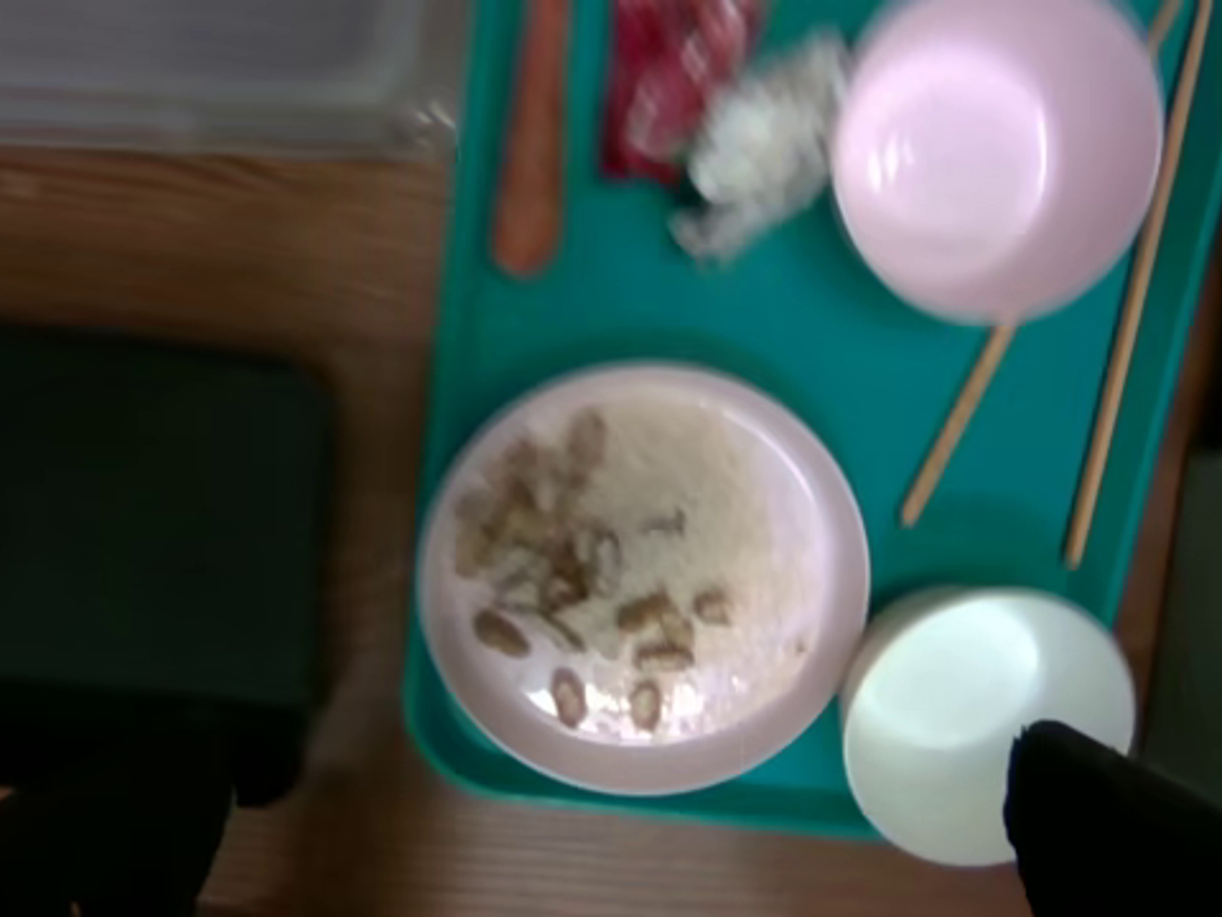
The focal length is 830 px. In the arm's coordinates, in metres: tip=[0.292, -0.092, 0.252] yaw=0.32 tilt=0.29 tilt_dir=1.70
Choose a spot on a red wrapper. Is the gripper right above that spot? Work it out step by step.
Red wrapper: at (701, 64)
Going straight down, the gripper lands at: (584, 437)
Error right in the image ≈ 0.043 m
Error up in the image ≈ 0.140 m
Image right, in the arm's axes = (cos(yaw), sin(yaw)) = (cos(0.32), sin(0.32)) = (0.949, 0.315)
Image up, in the arm's axes = (-sin(yaw), cos(yaw)) = (-0.315, 0.949)
Move = error right × image right + error up × image up = 0.043 × (0.949, 0.315) + 0.140 × (-0.315, 0.949) = (-0.003, 0.146) m
Goal = tip + move = (0.292, -0.092) + (-0.003, 0.146) = (0.289, 0.054) m
Distance to move = √((-0.003)² + 0.146²) = 0.146 m
Lined up (within 0.02 m)? 0.146 ≥ 0.02, so no
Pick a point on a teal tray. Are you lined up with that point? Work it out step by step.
Teal tray: at (785, 319)
Going straight down, the gripper lands at: (584, 437)
Error right in the image ≈ 0.084 m
Error up in the image ≈ 0.048 m
Image right, in the arm's axes = (cos(yaw), sin(yaw)) = (cos(0.32), sin(0.32)) = (0.949, 0.315)
Image up, in the arm's axes = (-sin(yaw), cos(yaw)) = (-0.315, 0.949)
Move = error right × image right + error up × image up = 0.084 × (0.949, 0.315) + 0.048 × (-0.315, 0.949) = (0.065, 0.072) m
Goal = tip + move = (0.292, -0.092) + (0.065, 0.072) = (0.357, -0.020) m
Distance to move = √(0.065² + 0.072²) = 0.097 m
Lined up (within 0.02 m)? 0.097 ≥ 0.02, so no
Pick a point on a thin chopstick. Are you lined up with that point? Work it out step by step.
Thin chopstick: at (1095, 467)
Going straight down, the gripper lands at: (584, 437)
Error right in the image ≈ 0.223 m
Error up in the image ≈ -0.014 m
Image right, in the arm's axes = (cos(yaw), sin(yaw)) = (cos(0.32), sin(0.32)) = (0.949, 0.315)
Image up, in the arm's axes = (-sin(yaw), cos(yaw)) = (-0.315, 0.949)
Move = error right × image right + error up × image up = 0.223 × (0.949, 0.315) + (-0.014) × (-0.315, 0.949) = (0.216, 0.057) m
Goal = tip + move = (0.292, -0.092) + (0.216, 0.057) = (0.508, -0.035) m
Distance to move = √(0.216² + 0.057²) = 0.223 m
Lined up (within 0.02 m)? 0.223 ≥ 0.02, so no
